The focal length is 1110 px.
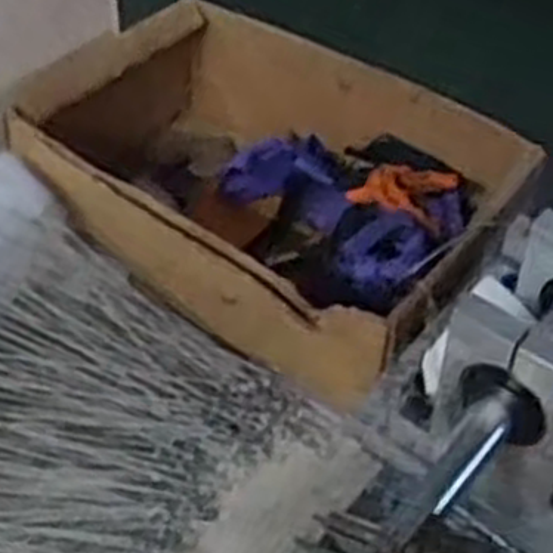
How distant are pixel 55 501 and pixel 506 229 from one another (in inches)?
10.85

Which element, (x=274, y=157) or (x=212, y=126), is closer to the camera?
(x=274, y=157)

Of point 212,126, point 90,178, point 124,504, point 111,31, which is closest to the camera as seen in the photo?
point 124,504

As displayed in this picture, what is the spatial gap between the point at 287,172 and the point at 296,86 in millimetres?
72

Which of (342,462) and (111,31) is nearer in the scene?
(342,462)

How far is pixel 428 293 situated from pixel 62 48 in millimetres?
296

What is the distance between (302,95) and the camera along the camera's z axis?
773 mm

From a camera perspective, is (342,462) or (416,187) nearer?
(342,462)

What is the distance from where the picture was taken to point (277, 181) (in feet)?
2.44

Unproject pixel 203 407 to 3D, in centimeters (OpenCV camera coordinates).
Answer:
(-3.9, 7.0, 61.2)

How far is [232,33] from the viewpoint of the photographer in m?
0.77

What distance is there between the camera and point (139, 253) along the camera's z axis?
0.65m

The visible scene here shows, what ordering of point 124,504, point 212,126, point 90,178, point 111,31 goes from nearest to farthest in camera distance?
point 124,504 < point 90,178 < point 111,31 < point 212,126

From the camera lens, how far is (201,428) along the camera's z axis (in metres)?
0.61

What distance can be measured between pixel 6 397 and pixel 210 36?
0.33 m

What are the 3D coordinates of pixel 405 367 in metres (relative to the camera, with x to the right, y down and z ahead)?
(0.065, 0.045, 0.567)

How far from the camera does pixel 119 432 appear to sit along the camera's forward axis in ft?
1.93

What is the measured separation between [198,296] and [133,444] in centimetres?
9.8

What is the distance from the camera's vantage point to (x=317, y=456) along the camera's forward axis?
617 millimetres

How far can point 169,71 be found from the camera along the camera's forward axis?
0.77 metres

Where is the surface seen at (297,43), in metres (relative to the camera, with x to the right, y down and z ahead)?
(0.014, -0.158, 0.744)

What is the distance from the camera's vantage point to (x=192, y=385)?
0.62m

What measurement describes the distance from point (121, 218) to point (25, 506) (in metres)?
0.17
